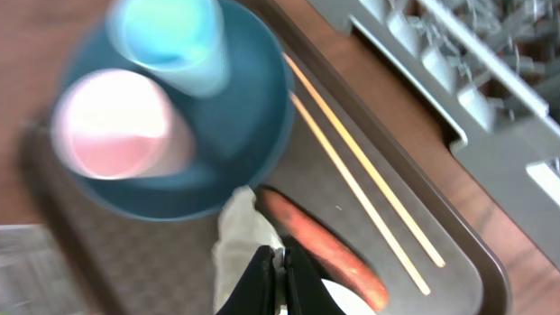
Ranking the spot at pixel [184, 29] and the spot at pixel [459, 15] by depth, the farther comes out as the spot at pixel [459, 15].
